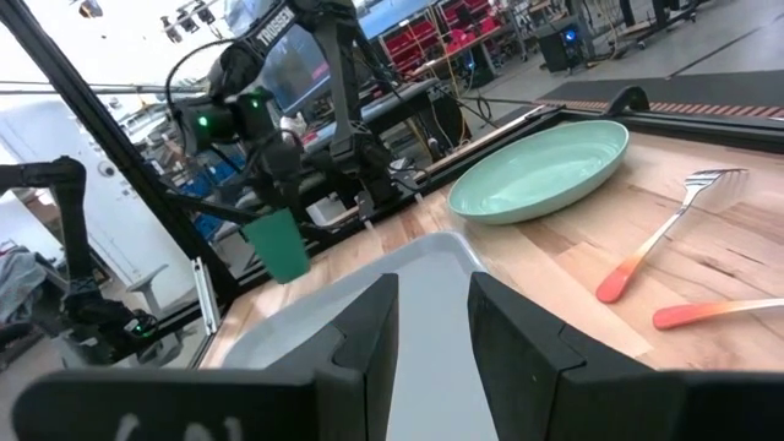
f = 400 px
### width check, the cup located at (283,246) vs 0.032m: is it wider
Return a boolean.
true

